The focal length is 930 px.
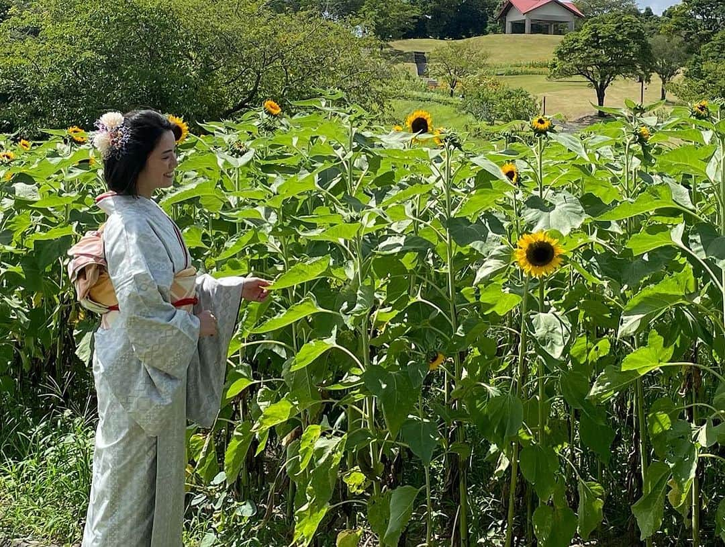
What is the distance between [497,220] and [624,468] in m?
1.14

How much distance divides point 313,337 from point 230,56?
17.7m

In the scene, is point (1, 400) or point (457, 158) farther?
point (1, 400)

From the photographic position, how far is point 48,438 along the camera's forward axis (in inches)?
140

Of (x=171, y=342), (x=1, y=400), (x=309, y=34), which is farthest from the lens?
(x=309, y=34)

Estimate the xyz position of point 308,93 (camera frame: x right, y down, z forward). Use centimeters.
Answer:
(-115, -382, 1970)

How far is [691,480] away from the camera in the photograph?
2072 millimetres

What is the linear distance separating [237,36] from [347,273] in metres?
17.9

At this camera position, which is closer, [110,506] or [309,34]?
[110,506]

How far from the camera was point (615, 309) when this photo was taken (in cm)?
242

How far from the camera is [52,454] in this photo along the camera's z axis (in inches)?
135

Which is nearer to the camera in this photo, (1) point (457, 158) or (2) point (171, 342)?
(2) point (171, 342)

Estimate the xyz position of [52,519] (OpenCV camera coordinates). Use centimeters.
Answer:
(-105, 83, 312)

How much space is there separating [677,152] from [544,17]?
78533mm

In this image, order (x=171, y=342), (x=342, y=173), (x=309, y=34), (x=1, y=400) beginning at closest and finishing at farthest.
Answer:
1. (x=171, y=342)
2. (x=342, y=173)
3. (x=1, y=400)
4. (x=309, y=34)

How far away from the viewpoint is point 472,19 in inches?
3044

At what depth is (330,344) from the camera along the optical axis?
2.27 meters

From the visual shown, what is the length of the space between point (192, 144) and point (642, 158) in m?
2.00

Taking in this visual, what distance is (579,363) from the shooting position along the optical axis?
237cm

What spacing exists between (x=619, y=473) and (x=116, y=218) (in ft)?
5.92

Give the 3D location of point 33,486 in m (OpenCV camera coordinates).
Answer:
(-1.19, 0.77, 3.35)

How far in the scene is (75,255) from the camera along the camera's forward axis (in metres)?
2.37

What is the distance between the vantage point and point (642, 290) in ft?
7.13
